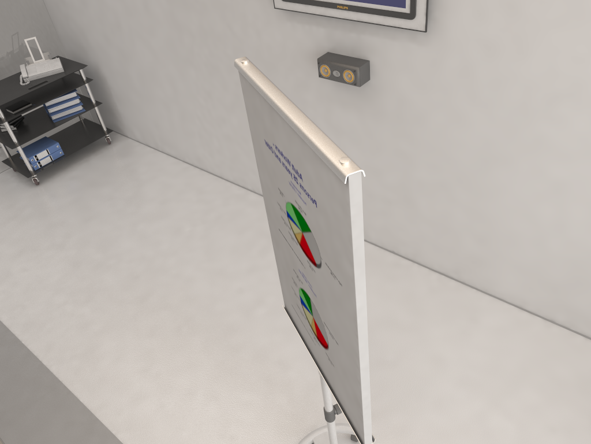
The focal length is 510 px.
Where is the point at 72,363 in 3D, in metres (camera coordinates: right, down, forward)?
(-1.44, 0.91, 3.31)

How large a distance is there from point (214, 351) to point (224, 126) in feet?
6.18

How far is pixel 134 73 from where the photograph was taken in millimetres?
4696

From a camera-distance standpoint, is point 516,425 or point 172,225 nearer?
point 516,425

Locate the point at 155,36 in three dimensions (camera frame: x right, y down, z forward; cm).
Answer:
(-113, -150, 414)

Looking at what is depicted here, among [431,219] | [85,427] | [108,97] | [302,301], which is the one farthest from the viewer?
[108,97]

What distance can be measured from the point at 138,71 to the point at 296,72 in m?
1.96

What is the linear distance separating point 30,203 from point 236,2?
111 inches

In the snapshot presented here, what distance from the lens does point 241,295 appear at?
3.59 m

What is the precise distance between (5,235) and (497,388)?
4.06 metres

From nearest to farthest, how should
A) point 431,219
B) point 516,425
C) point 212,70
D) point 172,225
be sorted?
point 516,425, point 431,219, point 212,70, point 172,225

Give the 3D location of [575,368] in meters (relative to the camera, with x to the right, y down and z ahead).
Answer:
(1.57, 0.82, 2.87)

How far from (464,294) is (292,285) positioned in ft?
6.34

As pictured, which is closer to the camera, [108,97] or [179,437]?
[179,437]

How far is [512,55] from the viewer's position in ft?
7.79

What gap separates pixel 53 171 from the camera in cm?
517

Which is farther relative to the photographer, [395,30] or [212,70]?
[212,70]

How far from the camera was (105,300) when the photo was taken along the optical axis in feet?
12.2

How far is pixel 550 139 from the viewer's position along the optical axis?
2.48 meters

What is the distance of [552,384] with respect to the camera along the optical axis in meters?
2.81

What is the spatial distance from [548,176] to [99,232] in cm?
342

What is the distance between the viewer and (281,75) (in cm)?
345

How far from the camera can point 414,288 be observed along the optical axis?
345 cm
